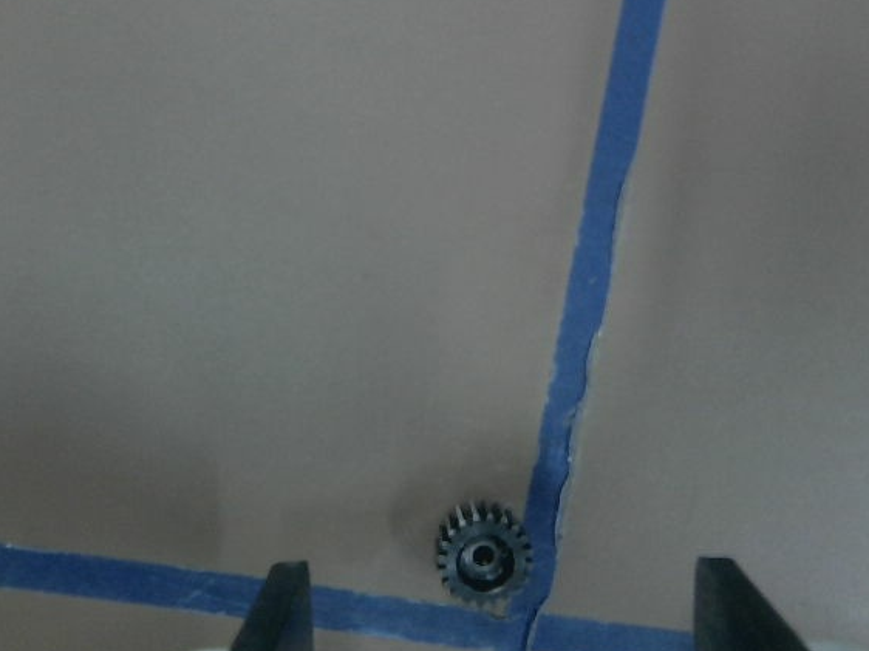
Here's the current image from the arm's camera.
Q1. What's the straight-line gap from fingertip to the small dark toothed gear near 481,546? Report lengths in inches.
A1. 0.4

